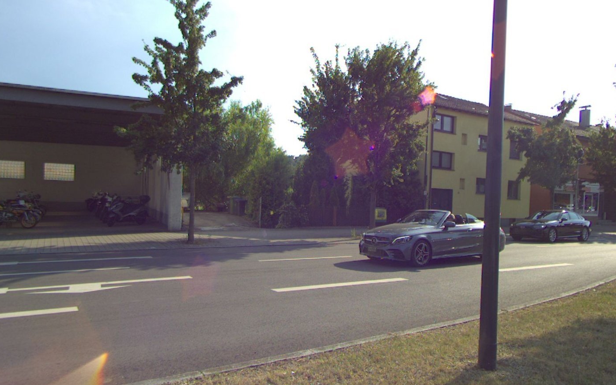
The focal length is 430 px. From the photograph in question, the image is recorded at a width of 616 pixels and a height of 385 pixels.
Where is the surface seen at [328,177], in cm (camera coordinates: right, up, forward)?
(131, 95, 2863)

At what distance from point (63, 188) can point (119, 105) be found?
64.1ft

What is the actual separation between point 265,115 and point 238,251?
64.9 ft

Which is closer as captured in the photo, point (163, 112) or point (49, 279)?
point (49, 279)

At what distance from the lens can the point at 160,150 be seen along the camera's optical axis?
1418 cm

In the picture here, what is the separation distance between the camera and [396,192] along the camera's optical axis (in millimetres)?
25848

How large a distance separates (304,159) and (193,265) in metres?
18.6

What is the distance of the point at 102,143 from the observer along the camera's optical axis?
33.9 meters

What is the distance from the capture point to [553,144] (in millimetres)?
24574

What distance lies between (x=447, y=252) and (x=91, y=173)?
30327 mm

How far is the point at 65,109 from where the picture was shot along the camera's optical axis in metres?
19.4

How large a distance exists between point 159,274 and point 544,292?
7.04 meters

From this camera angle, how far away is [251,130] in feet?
96.0

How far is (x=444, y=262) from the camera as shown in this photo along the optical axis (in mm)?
11127

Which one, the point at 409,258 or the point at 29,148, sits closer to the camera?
the point at 409,258

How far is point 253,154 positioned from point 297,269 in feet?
61.3

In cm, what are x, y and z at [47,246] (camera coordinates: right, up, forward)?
(-740, -148, 1210)

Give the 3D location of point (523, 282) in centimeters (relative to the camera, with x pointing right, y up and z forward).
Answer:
(410, -165, 837)

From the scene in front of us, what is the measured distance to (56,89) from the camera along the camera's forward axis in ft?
53.1

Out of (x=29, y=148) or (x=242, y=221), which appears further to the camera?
(x=29, y=148)

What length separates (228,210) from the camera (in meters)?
26.1

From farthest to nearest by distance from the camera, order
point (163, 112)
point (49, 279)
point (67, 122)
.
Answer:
point (67, 122)
point (163, 112)
point (49, 279)

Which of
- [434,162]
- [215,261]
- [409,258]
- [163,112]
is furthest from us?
[434,162]
